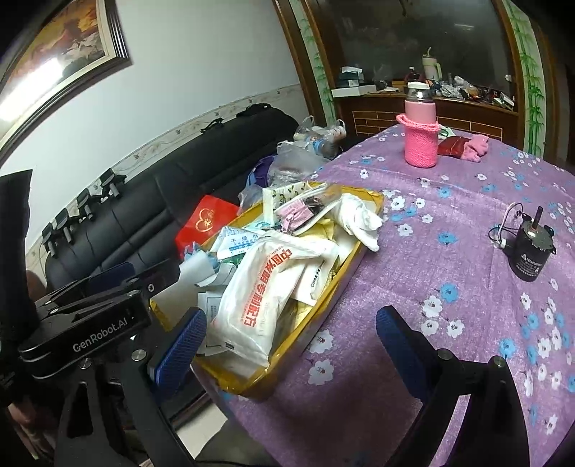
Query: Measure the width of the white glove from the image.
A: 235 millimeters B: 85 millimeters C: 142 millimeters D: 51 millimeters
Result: D
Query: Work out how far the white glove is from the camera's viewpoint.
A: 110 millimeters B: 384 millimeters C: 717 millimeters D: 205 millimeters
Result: D
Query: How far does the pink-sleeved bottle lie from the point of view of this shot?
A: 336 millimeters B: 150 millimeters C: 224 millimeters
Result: A
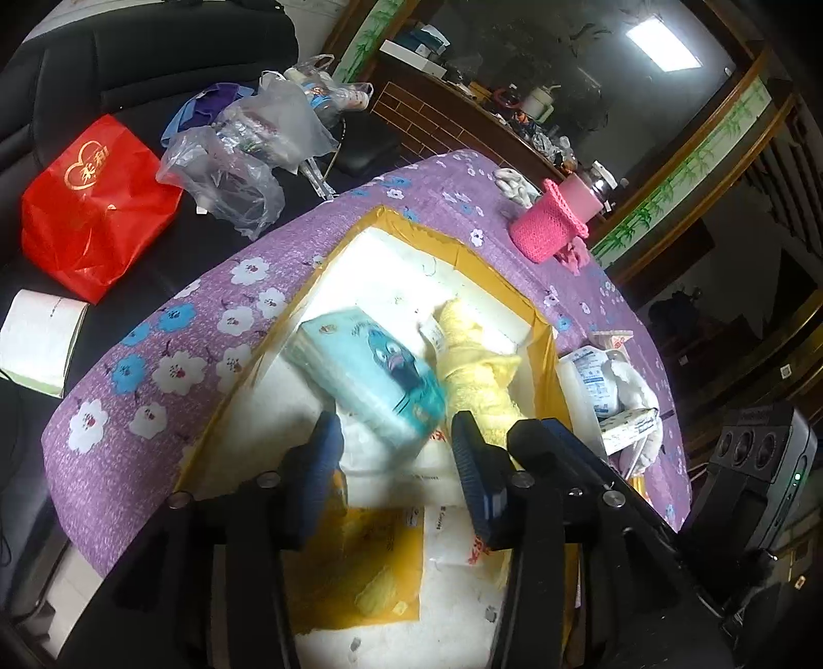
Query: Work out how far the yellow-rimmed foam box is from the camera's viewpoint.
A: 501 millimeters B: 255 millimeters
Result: B
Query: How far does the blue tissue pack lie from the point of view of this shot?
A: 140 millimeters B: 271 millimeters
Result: A
